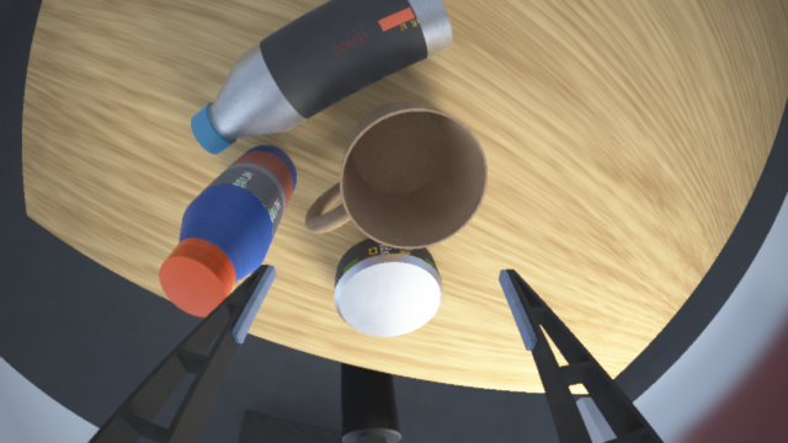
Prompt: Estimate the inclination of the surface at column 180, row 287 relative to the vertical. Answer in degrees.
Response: 90

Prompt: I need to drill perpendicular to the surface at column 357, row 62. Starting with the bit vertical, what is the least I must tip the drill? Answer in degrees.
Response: 28

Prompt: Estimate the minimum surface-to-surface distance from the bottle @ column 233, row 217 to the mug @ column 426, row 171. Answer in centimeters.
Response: 1.3

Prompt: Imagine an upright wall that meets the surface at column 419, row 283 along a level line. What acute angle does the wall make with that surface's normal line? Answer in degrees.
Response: 0

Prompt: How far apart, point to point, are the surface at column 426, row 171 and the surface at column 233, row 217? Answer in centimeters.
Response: 13.8

